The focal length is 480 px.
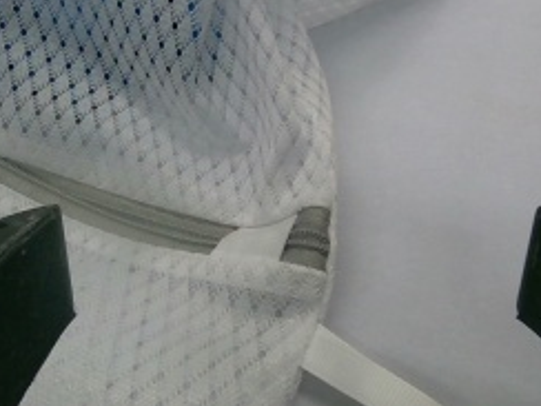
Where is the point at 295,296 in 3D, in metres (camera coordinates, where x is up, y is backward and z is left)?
(-0.025, -0.130, -0.007)

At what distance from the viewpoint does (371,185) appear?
6.50 inches

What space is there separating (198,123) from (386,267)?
0.075 meters

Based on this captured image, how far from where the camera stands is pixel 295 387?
0.123 meters

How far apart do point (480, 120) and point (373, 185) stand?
2.02 inches

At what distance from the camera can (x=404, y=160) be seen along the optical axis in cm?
17.1

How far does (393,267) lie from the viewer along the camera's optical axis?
0.144 meters

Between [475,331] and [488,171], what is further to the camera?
[488,171]

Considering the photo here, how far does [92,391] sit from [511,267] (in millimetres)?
122

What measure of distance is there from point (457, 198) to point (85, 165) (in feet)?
0.411

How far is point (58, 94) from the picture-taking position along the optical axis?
16.0cm

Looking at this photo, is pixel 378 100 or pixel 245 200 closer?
pixel 245 200

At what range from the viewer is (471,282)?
138 mm

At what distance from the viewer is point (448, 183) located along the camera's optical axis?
0.162 m

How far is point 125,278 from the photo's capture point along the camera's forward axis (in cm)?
14.6

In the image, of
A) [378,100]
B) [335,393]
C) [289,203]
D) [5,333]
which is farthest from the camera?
[378,100]

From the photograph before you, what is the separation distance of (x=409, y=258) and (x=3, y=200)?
136 mm

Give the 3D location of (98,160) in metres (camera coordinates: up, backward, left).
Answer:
(0.014, -0.163, 0.058)

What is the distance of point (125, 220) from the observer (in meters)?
0.161

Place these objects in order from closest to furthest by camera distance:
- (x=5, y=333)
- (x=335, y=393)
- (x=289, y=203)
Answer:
1. (x=5, y=333)
2. (x=335, y=393)
3. (x=289, y=203)

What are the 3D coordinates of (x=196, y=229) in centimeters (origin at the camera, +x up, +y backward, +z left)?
(-0.9, -15.7, 2.4)

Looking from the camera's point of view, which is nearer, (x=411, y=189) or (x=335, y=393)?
(x=335, y=393)

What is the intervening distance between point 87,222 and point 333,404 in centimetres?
9.8
